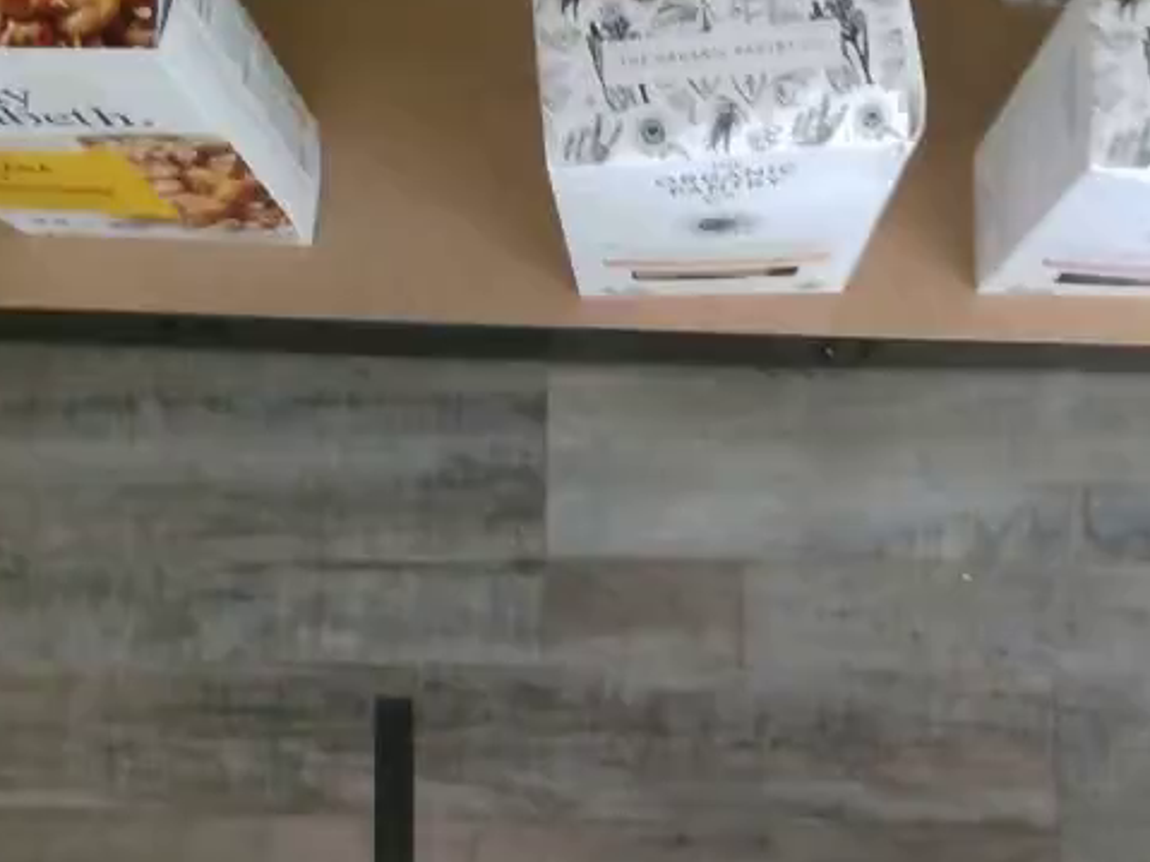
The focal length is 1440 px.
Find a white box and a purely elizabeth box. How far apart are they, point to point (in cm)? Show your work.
White box: at (726, 130), depth ≈ 47.0 cm
Purely elizabeth box: at (90, 73), depth ≈ 47.0 cm
Gap across the image ≈ 20.6 cm
Depth gap = 47.0 - 47.0 = 0.0 cm
Distance = √(gap across the image² + depth gap²) = √(20.6² + 0.0²) = 20.6 cm
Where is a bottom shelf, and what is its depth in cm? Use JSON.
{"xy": [421, 274], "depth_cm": 65.3}
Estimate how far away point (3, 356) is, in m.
0.72
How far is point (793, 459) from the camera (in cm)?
71.6
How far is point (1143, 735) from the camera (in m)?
0.69
